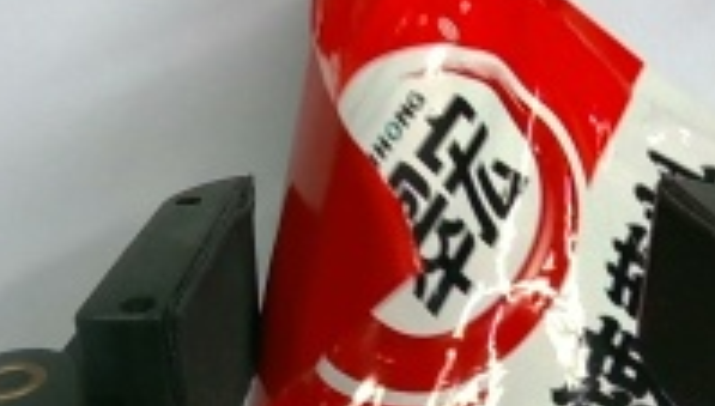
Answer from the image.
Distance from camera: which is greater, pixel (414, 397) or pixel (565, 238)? pixel (565, 238)
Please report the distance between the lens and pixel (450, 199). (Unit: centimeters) 16.7 cm
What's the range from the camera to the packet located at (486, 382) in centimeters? 14.9 cm
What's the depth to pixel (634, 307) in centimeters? 16.3 cm
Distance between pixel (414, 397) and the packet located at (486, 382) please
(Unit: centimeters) 1.5 cm
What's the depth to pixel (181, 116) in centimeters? 16.8 cm
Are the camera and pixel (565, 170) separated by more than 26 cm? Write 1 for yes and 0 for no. 0
